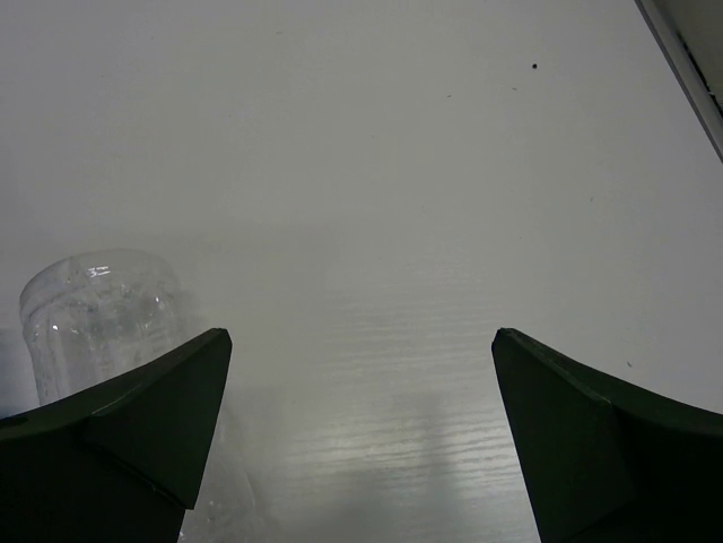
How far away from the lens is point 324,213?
261 mm

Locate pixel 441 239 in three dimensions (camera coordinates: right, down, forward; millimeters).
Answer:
(41, -22, 256)

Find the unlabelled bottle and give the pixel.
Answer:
(102, 303)

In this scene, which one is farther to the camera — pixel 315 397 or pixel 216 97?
pixel 216 97

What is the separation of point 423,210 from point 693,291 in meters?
0.158

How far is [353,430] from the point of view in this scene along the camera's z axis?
0.686ft

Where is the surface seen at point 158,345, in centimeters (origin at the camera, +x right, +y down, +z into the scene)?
(-10.6, 3.5, 22.3)

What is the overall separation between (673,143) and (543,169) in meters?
0.097

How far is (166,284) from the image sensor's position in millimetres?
238

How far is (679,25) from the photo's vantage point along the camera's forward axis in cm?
37.9

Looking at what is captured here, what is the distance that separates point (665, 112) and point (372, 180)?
0.215 meters

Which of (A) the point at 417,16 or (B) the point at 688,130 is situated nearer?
(B) the point at 688,130

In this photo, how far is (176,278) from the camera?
240mm

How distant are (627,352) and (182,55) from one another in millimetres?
345

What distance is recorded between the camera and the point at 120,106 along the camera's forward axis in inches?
11.55

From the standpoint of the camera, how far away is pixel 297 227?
0.256 metres

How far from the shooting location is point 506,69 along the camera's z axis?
0.319m

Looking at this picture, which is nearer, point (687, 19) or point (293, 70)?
point (293, 70)

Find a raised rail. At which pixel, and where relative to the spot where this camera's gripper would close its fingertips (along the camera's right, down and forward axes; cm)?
(684, 62), offset (24.9, -18.9, 19.5)
